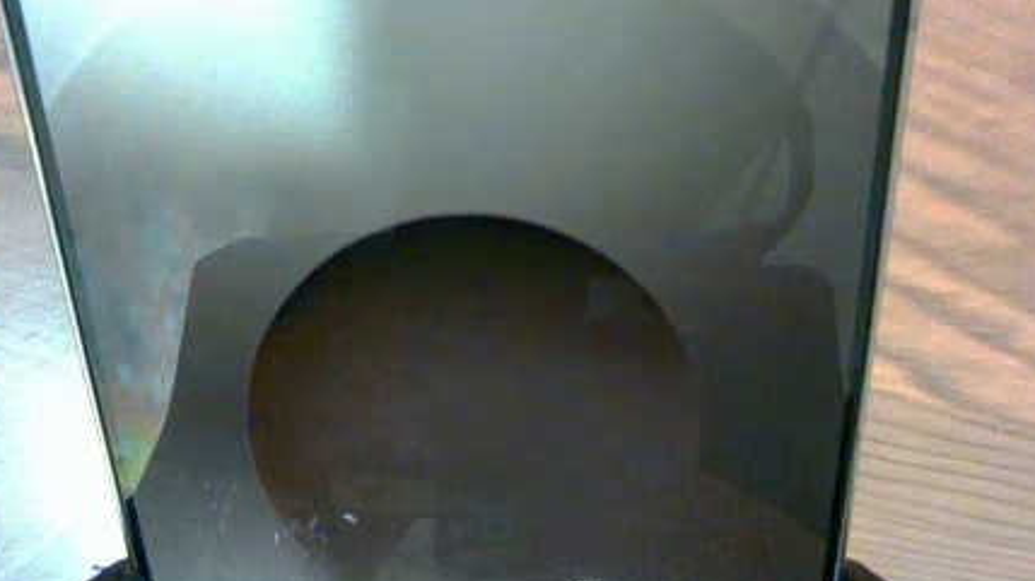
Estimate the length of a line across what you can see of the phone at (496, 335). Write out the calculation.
Real size ≈ 8.0 cm
Opposite edges: (78, 335), (869, 335)
Size in pixels = 869 − 78 = 791 px
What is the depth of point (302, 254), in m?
0.08
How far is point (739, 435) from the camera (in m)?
0.08
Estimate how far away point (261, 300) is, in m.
0.08
